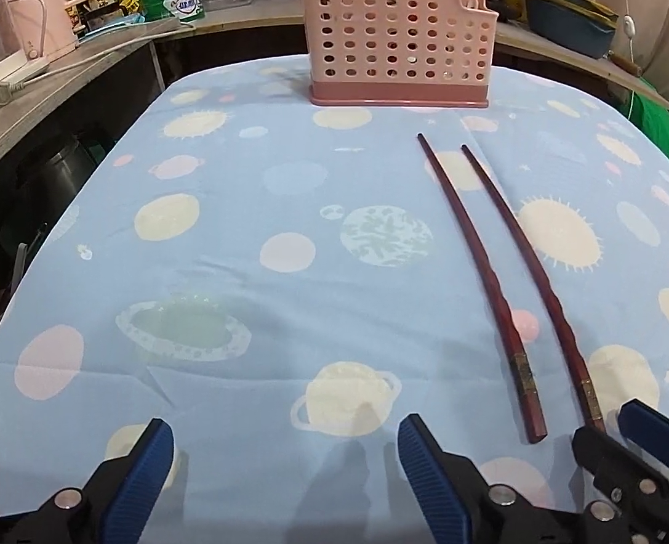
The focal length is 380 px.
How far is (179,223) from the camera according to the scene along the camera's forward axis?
220mm

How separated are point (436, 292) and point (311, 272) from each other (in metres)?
0.064

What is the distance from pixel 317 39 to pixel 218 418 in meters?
0.312

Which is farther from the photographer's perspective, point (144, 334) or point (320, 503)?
point (144, 334)

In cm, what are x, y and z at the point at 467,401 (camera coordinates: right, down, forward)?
(5.7, 5.2, 14.4)

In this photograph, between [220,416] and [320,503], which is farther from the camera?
[220,416]

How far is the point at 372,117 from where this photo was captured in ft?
1.029

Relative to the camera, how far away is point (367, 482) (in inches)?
4.82

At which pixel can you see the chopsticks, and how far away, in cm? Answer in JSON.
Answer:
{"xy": [486, 276], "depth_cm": 18.8}

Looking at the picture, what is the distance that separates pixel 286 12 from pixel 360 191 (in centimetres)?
57.0

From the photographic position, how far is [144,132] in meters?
0.324

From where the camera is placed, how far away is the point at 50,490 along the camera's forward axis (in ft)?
0.354

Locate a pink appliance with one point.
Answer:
(36, 18)

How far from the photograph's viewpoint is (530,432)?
0.435ft

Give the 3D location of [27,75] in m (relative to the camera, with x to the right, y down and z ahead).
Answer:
(-0.436, -0.319, 0.368)

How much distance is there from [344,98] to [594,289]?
0.879ft

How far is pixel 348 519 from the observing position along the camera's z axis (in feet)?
0.370

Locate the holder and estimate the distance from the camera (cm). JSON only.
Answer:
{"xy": [397, 36], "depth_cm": 29.0}

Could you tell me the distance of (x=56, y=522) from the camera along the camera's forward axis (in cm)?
4.9

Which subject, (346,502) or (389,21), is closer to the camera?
(346,502)
